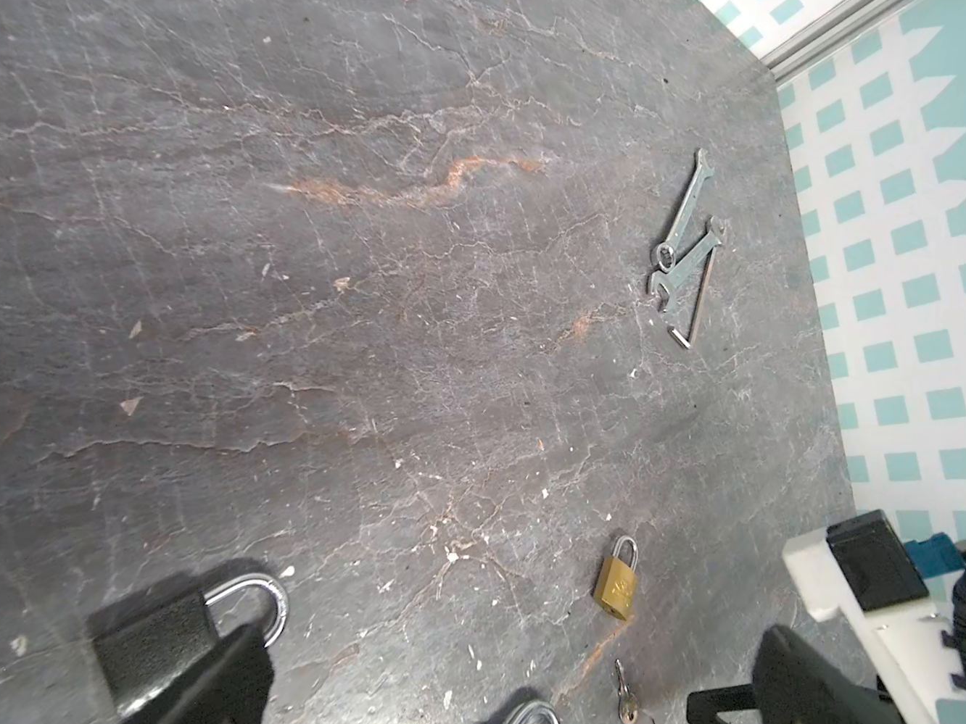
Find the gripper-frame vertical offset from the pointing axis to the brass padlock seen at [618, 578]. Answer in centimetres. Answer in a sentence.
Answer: For the arm to point straight at the brass padlock seen at [618, 578], its up/down shift in gripper coordinates is 13.2 centimetres down.
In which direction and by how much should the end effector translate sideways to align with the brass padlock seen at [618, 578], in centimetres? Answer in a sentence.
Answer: Seen from the wrist camera, the brass padlock seen at [618, 578] is offset from the fingertips by 6.5 centimetres to the right.
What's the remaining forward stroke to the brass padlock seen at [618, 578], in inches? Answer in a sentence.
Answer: The remaining forward travel before the fingers are even with the brass padlock seen at [618, 578] is 5.4 inches.
